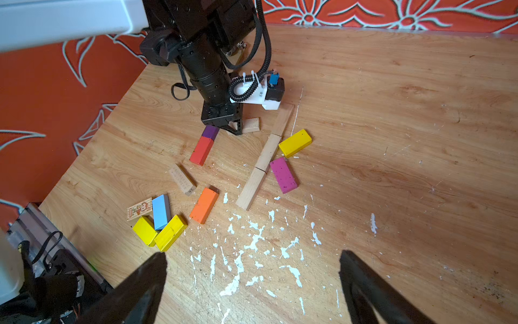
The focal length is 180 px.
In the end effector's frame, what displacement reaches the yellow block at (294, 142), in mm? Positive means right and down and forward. (78, 47, 270)
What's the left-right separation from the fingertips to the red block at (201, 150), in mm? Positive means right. -121
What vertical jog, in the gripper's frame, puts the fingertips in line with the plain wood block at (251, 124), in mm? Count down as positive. 32
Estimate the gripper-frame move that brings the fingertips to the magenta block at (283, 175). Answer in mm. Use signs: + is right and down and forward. (53, 89, 225)
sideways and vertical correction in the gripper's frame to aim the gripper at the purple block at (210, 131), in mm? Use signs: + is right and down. (-105, 50)
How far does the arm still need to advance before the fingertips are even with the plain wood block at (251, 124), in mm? 334
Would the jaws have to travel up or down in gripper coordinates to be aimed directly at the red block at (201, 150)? down
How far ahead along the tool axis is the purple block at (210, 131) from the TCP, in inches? 13
